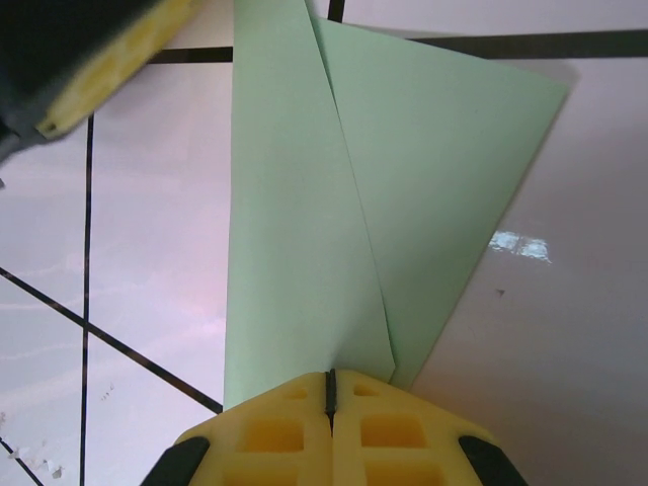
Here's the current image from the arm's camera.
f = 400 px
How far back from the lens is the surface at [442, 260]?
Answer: 3.1 inches, roughly.
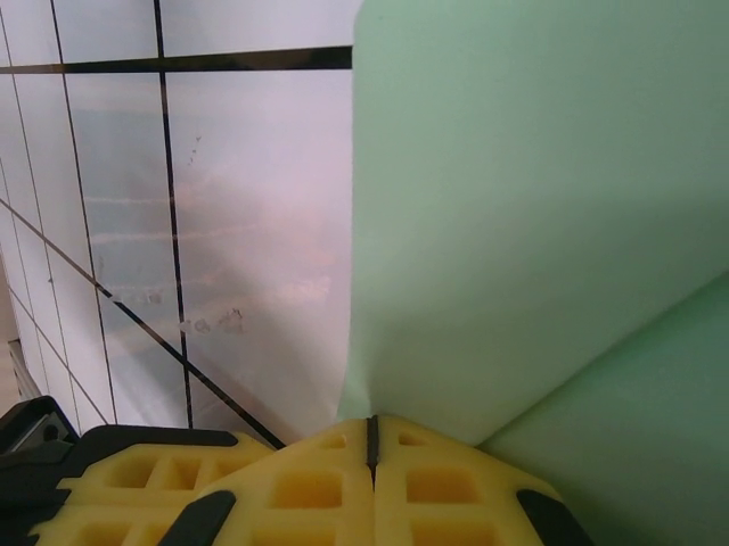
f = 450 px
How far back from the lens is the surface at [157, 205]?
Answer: 6.0 inches, roughly.
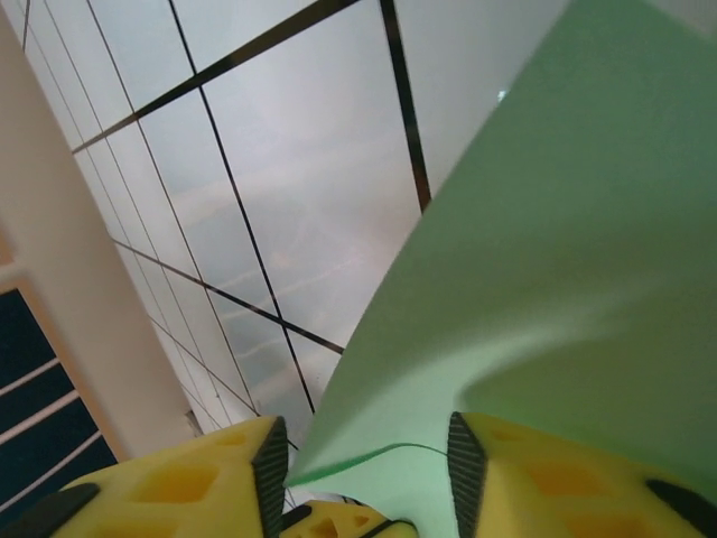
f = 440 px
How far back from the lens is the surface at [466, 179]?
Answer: 3.3 inches, roughly.
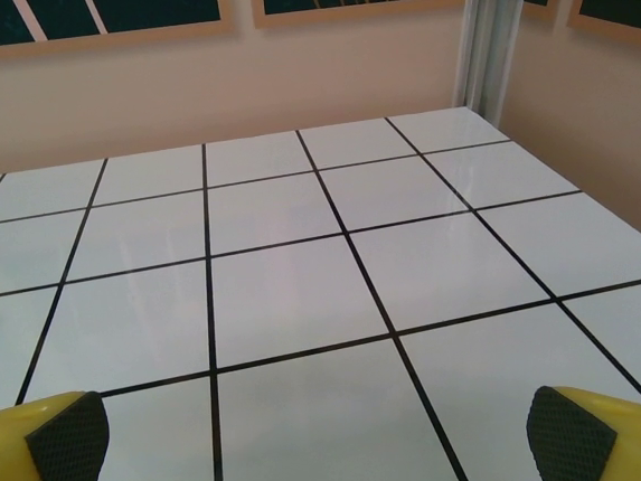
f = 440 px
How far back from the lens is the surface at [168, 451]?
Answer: 7.7 inches, roughly.
